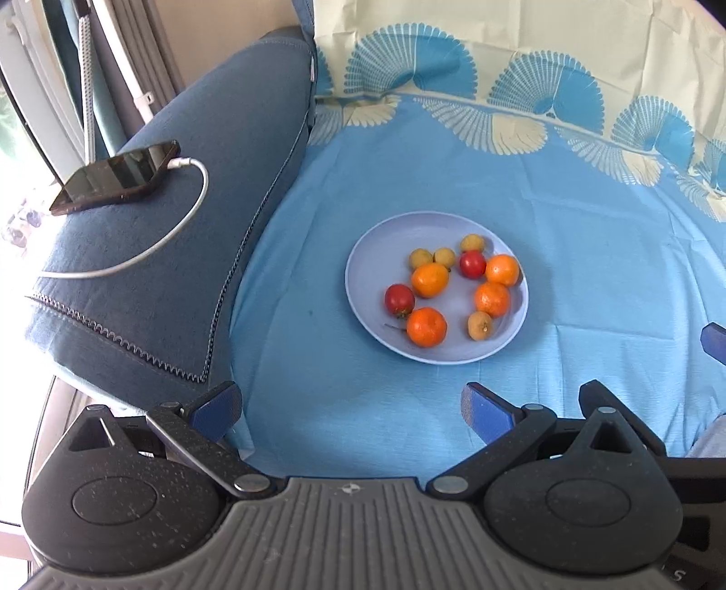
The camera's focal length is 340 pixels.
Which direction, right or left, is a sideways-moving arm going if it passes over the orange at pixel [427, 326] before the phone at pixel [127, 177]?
Left
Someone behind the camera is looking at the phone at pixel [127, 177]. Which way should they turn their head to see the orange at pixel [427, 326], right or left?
Right
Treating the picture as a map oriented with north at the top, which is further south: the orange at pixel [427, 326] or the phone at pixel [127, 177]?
The orange
